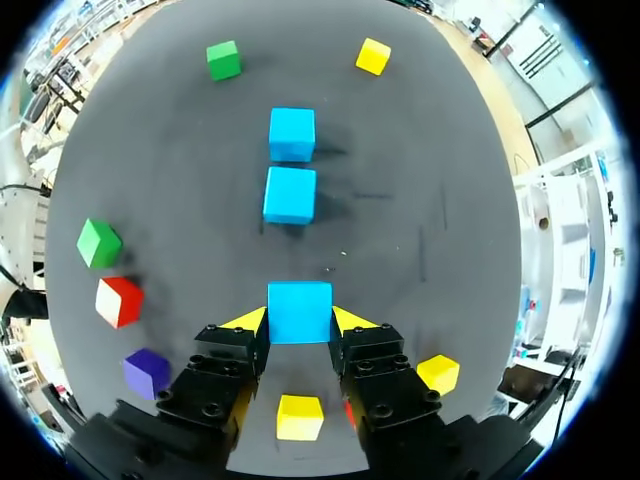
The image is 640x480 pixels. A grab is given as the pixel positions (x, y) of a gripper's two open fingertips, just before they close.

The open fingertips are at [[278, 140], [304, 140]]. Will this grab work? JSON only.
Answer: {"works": false, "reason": "too_narrow"}

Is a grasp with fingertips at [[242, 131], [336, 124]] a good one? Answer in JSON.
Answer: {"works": true}

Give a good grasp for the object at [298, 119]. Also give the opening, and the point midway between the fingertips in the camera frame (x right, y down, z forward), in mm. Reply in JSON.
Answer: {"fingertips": [[257, 140], [325, 142]], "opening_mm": 52, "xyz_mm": [-11, -70, 152]}

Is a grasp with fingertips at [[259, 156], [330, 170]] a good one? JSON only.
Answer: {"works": false, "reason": "slips"}

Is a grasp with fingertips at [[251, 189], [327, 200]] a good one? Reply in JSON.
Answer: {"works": true}

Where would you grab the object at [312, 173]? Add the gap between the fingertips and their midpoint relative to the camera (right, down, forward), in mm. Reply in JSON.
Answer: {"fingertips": [[252, 200], [327, 204]], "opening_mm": 52, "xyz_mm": [-11, -21, 146]}

